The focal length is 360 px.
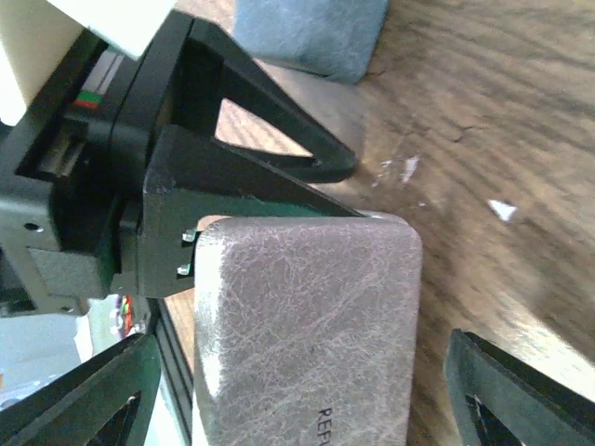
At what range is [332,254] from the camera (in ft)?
0.308

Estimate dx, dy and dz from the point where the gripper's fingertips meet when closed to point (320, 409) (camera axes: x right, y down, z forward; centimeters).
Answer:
(0.5, 1.6, 0.3)

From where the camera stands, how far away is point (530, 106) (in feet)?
0.343

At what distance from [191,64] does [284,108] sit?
0.035 meters

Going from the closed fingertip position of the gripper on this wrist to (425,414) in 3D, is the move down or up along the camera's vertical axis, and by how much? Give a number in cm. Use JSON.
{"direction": "down", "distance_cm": 3.8}

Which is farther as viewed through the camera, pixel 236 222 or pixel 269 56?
pixel 269 56

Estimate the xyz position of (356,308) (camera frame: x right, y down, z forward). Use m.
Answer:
(0.017, 0.024, 0.101)

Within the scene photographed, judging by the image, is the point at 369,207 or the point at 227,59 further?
the point at 369,207

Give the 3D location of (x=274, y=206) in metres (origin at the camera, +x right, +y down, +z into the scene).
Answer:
(-0.006, -0.005, 0.104)

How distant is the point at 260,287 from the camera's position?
0.085 m

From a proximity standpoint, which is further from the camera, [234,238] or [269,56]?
[269,56]

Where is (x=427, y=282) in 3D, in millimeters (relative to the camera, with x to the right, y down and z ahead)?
(48, 22, 133)

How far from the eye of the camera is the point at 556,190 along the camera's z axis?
100mm

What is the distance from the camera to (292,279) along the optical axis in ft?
0.290

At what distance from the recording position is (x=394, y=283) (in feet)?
0.348

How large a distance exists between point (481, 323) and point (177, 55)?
0.418 feet

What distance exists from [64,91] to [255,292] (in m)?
0.067

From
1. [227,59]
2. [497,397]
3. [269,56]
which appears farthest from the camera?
[269,56]

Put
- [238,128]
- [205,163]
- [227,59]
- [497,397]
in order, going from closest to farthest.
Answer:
[497,397], [205,163], [227,59], [238,128]

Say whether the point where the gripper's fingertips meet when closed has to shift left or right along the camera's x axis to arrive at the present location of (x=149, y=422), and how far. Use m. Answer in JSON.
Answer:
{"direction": "left", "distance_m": 0.039}

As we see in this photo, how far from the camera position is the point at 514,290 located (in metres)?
0.110

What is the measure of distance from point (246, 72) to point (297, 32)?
0.025m

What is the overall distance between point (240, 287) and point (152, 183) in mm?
32

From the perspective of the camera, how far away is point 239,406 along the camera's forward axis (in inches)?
3.44

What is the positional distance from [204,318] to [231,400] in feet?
0.068

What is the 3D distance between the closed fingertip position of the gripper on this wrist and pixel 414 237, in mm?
47

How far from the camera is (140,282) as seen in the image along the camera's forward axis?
0.120 metres
